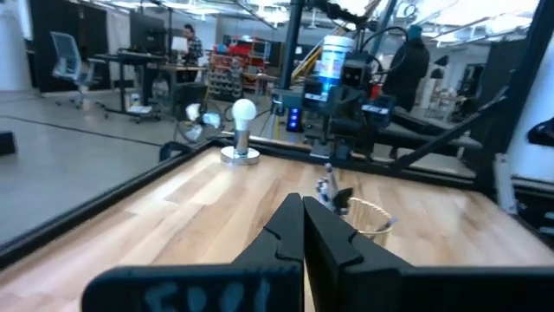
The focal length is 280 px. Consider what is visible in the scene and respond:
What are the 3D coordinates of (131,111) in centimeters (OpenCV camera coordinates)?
(-163.2, -51.9, 306.7)

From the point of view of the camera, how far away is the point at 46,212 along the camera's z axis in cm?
148.3

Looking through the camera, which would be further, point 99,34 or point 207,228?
point 99,34

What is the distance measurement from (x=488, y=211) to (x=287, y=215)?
52.0 centimetres

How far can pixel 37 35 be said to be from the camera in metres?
3.28

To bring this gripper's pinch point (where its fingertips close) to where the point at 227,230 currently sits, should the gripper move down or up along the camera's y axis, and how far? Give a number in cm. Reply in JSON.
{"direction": "down", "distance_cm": 6.9}

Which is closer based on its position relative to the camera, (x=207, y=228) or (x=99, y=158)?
(x=207, y=228)

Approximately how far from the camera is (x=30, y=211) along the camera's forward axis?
4.841 feet

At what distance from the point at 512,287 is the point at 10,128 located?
328.4 centimetres

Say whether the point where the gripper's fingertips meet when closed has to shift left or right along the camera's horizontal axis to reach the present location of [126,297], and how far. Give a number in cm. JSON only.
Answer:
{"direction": "left", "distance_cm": 3.0}

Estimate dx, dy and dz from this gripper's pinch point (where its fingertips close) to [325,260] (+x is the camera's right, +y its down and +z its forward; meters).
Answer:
(0.002, 0.007, -0.037)

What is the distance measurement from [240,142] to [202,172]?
0.346 feet

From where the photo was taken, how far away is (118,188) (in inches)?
15.33

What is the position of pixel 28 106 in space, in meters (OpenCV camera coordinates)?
(-2.604, -0.544, 2.882)

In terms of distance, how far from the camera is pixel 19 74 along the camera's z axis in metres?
3.38

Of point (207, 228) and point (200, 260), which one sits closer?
point (200, 260)

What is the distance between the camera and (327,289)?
71 millimetres

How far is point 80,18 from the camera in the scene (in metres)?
3.42

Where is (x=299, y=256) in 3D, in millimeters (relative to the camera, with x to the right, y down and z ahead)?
(5, 22, 63)

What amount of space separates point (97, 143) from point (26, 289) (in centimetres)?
246.0

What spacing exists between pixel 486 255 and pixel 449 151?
0.41 m

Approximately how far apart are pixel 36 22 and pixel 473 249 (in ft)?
14.91

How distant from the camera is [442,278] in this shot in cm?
3.7

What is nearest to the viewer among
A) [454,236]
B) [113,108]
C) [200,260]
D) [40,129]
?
[200,260]

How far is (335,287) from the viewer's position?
65 millimetres

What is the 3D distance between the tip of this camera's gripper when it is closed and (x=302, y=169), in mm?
419

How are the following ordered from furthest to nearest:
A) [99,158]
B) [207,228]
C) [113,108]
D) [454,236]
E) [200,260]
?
[113,108] → [99,158] → [454,236] → [207,228] → [200,260]
